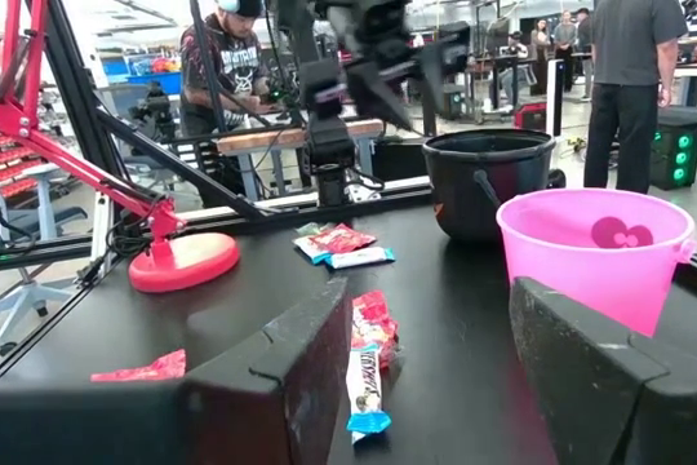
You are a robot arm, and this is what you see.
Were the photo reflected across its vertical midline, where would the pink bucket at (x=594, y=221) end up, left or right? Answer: left
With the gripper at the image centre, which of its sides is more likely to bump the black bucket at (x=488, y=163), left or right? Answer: right
